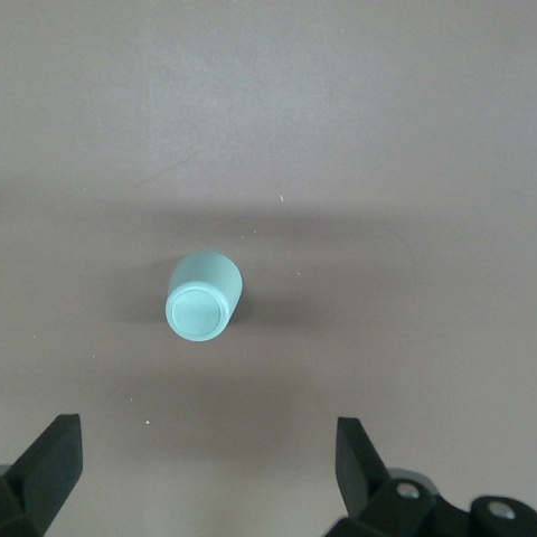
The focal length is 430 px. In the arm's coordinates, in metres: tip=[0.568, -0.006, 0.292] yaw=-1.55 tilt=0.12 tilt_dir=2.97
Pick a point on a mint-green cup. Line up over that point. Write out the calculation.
Mint-green cup: at (206, 282)
Where the gripper would land: (235, 262)
Error right in the image: about -0.023 m
Error up in the image: about -0.002 m
Image right, in the arm's axes = (cos(yaw), sin(yaw)) = (cos(-1.55), sin(-1.55)) = (0.021, -1.000)
Image up, in the arm's axes = (-sin(yaw), cos(yaw)) = (1.000, 0.021)
Move = error right * image right + error up * image up = -0.023 * (0.021, -1.000) + (-0.002) * (1.000, 0.021) = (-0.002, 0.023) m
New position = tip + move = (0.568, -0.006) + (-0.002, 0.023) = (0.566, 0.017) m
Length of the move = sqrt((-0.002)^2 + 0.023^2) = 0.023 m
Lined up to begin with (within 0.02 m)? 0.023 >= 0.02, so no
